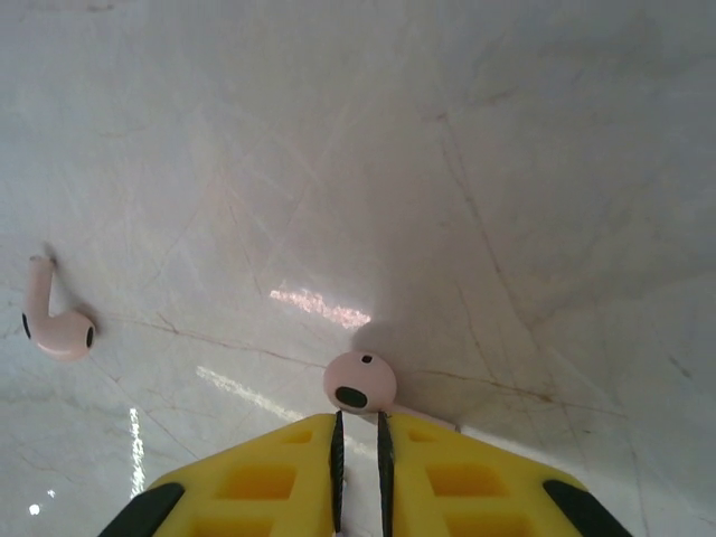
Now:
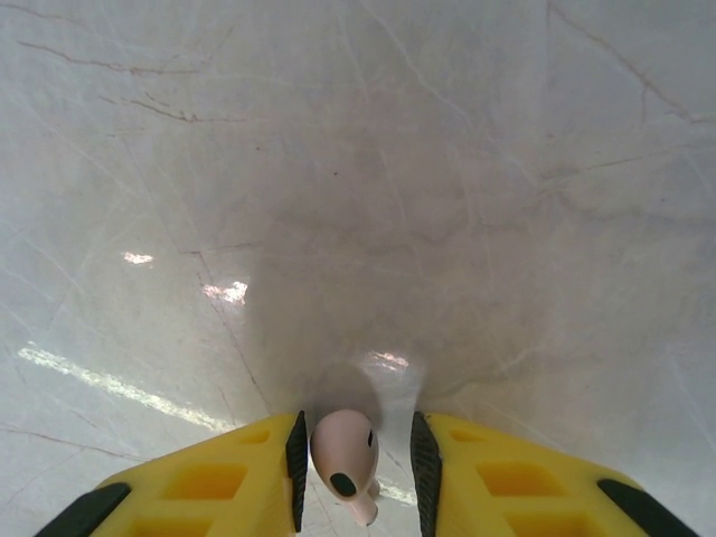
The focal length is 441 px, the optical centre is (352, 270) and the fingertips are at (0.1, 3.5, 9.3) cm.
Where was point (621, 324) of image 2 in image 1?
out of view
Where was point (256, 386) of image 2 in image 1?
[500, 276]
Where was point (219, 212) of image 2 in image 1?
[473, 60]
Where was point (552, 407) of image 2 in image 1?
out of view
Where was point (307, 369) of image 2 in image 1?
[565, 249]
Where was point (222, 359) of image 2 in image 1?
[461, 245]
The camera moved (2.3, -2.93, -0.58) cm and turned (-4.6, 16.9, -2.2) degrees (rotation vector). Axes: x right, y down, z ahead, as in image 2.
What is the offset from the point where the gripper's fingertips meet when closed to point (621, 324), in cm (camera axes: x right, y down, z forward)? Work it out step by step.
Match in image 1: out of view, so can't triangulate
Depth by eye ~ 7.6 cm
Right of the camera = (x - centre x) * depth / focal length = (621 - 352) * 7.6 / 441 = 4.6 cm
Down from the camera = (y - centre y) * depth / focal length = (324 - 270) * 7.6 / 441 = 0.9 cm
Offset = (right, down, depth) - fingertips = (4.6, 0.9, 7.6) - (0.1, 3.5, 9.3) = (4.5, -2.6, -1.7) cm
Between the fingers? no
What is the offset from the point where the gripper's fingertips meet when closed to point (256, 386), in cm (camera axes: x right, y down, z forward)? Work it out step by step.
Match in image 1: (500, 276)
Lens distortion: small
Without the rotation = (500, 276) rotated by (4.6, -16.9, 2.2) degrees = (365, 244)
Parallax in y = 244 - 386 = -142 px
Pixels from centre = 244 - 270 = -26 px
Depth = (focal length * move down - pixels from centre * move ahead) / parallax = (441 * (-2.93) - (-26) * (-0.58)) / (-142) = (-1292.13 - 15.08) / (-142) = -1307.21 / (-142) = 9.2 cm
Right of the camera = (x - centre x) * depth / focal length = (256 - 352) * 9.2 / 441 = -2.0 cm
Down from the camera = (y - centre y) * depth / focal length = (386 - 270) * 9.2 / 441 = 2.4 cm
Offset = (right, down, depth) - fingertips = (-2.0, 2.4, 9.2) - (0.1, 3.5, 9.3) = (-2.1, -1.1, -0.1) cm
Between the fingers? maybe
